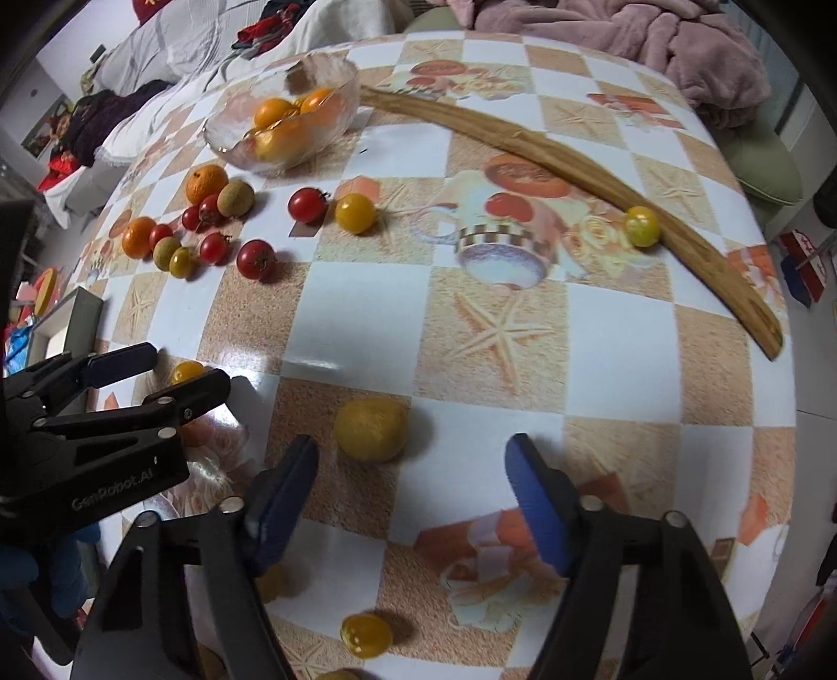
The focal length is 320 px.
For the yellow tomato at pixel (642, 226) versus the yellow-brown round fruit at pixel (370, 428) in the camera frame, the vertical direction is up.
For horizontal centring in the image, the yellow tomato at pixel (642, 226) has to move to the left.
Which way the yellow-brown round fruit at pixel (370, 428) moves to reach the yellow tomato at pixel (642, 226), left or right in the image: right.
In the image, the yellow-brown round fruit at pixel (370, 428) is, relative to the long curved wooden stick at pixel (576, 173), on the left.
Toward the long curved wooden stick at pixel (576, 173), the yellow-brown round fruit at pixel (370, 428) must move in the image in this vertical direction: up.
